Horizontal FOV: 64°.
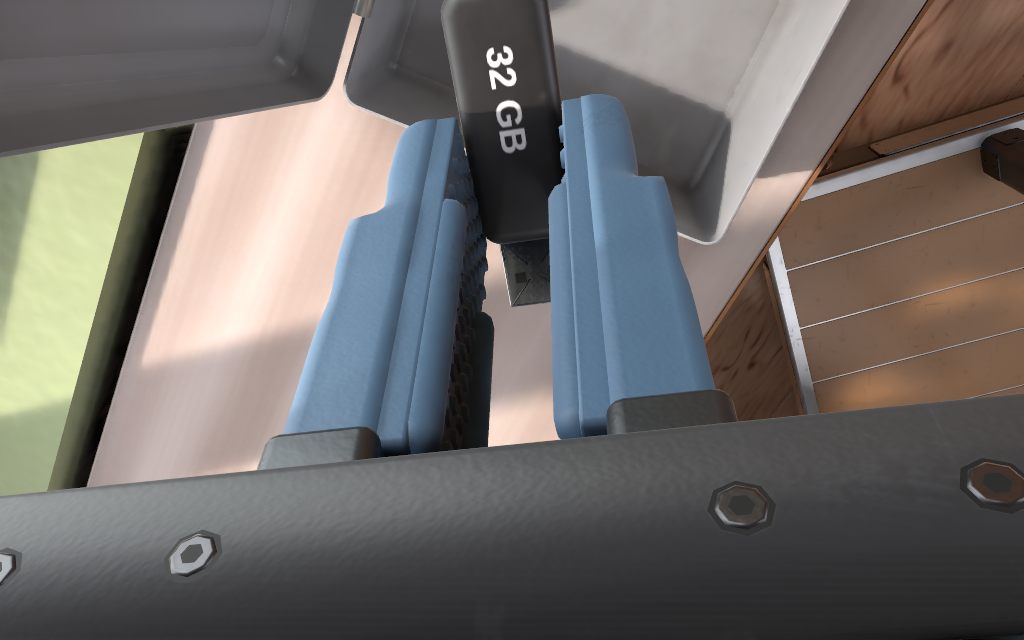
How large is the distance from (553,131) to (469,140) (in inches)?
0.58

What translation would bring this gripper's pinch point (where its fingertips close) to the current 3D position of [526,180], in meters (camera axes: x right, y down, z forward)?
(0.001, 0.001, -0.004)

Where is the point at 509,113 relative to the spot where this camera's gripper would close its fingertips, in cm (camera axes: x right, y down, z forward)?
(-0.2, -0.9, -0.9)

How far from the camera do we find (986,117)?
1.040m

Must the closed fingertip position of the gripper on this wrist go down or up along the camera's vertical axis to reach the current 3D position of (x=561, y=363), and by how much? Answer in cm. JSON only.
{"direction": "down", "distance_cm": 3.1}

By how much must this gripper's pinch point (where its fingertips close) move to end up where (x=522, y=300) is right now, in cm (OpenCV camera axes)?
(0.0, 2.2, 0.8)

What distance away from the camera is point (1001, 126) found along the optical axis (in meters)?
1.005

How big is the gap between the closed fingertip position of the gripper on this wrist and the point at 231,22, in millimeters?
188

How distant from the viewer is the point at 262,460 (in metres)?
0.085

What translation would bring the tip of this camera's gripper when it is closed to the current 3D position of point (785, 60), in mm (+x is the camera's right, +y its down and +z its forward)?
(110, -80, 186)

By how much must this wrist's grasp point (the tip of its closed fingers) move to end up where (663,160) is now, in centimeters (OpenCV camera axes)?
(6.8, -4.8, 23.2)

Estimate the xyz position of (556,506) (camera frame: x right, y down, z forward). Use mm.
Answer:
(3, 14, 64)

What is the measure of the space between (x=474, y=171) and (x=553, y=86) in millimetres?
20

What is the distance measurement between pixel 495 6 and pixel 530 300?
0.054 m

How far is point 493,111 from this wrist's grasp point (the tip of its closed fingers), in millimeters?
14

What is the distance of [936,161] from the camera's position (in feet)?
3.366

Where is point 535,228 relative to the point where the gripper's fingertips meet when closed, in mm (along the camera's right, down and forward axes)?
(2, 10, -1)

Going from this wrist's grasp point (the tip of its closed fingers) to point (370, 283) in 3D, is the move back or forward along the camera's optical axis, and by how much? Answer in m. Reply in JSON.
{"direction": "back", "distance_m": 0.043}

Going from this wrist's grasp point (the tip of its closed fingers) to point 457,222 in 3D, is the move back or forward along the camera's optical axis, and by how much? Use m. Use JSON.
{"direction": "back", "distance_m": 0.032}

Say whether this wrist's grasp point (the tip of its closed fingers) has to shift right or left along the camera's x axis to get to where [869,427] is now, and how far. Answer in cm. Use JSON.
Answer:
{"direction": "right", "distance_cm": 2.6}
